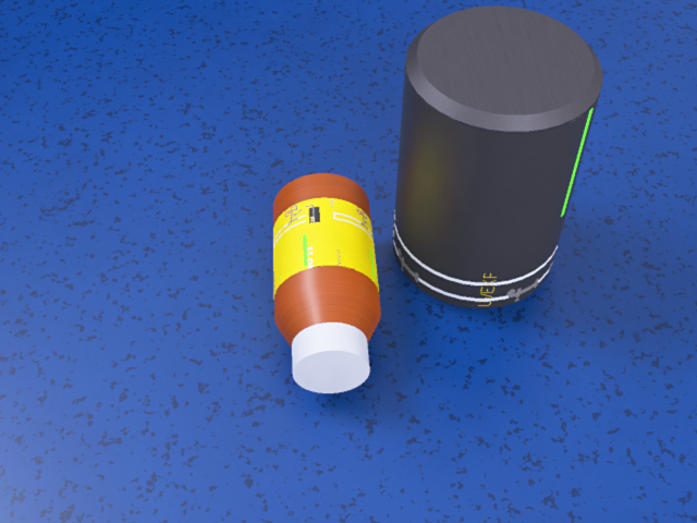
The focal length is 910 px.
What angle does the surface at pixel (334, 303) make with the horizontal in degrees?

28 degrees

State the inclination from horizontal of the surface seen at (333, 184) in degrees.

14 degrees

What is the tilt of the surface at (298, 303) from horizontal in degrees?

44 degrees

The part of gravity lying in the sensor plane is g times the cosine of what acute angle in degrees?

50 degrees

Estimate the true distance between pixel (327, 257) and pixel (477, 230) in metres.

0.06 metres

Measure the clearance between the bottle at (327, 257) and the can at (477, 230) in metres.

0.01 metres

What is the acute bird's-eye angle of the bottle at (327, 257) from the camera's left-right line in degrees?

86 degrees

